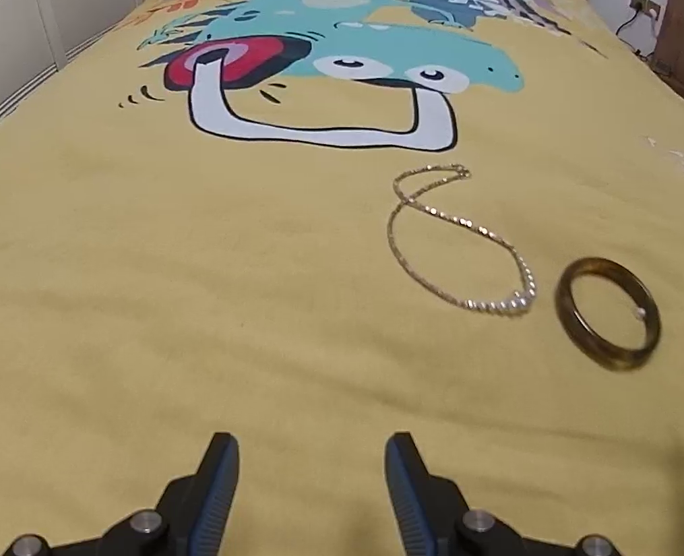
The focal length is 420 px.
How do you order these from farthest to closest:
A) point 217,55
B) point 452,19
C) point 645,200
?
point 452,19 → point 217,55 → point 645,200

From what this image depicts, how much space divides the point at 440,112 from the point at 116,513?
1.258ft

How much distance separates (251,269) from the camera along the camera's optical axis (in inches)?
9.07

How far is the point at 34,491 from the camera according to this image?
0.145m

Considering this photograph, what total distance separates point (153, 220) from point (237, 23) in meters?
0.506

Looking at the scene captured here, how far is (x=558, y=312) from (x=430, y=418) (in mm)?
103

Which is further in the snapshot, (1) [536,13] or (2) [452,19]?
(1) [536,13]

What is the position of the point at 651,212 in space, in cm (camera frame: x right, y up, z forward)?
(26.8, 6.7, 28.3)

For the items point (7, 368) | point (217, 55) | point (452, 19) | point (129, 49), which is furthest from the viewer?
point (452, 19)

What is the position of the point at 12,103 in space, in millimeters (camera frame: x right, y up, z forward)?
(-877, 525, 796)

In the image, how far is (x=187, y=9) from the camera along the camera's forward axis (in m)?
0.732

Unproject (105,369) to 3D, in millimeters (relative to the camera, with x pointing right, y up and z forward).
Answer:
(-126, -46, 191)

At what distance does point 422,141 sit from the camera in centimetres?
31.9

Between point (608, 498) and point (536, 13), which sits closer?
point (608, 498)

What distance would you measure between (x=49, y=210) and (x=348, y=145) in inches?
9.98

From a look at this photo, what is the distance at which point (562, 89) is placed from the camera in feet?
1.504

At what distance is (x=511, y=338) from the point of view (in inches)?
8.01

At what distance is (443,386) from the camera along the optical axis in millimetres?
187

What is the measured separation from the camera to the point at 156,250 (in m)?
0.243

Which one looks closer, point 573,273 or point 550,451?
point 550,451

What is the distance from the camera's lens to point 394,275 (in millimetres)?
227

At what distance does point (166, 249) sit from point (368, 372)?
0.483 feet

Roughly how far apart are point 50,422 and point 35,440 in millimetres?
14
